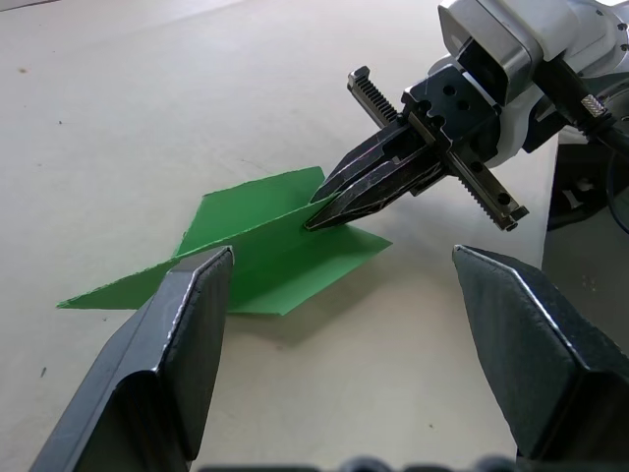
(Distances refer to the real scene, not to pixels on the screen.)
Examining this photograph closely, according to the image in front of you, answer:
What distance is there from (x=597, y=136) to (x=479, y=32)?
6.2cm

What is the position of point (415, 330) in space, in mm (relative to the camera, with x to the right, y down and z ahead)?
(52, 49, 198)

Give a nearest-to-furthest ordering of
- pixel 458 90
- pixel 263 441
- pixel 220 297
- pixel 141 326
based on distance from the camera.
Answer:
pixel 141 326 → pixel 220 297 → pixel 263 441 → pixel 458 90

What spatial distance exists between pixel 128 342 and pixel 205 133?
0.670 feet

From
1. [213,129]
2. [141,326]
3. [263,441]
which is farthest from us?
[213,129]

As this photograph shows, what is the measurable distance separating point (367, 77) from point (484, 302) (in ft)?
0.501

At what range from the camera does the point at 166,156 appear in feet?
0.730

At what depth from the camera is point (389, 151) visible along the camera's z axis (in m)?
0.192

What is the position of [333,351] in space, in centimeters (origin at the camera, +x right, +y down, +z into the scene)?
(0.9, 5.4, 17.8)

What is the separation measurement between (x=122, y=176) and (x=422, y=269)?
0.172 m

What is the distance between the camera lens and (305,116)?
0.933ft

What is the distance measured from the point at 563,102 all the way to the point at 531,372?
0.429ft

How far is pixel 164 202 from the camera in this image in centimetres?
20.2

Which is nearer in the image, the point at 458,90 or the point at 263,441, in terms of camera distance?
the point at 263,441

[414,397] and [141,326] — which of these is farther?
[414,397]

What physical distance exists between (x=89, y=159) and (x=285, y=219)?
0.116 meters

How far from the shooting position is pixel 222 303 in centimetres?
8.9

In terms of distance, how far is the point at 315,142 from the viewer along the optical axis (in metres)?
0.269

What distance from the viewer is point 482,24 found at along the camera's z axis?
14.1 centimetres

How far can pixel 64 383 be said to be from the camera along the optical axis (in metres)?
0.136

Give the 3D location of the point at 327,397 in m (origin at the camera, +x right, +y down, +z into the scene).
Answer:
(0.006, 0.069, 0.165)

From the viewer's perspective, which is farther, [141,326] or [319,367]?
[319,367]

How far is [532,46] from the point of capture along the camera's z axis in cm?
13.9
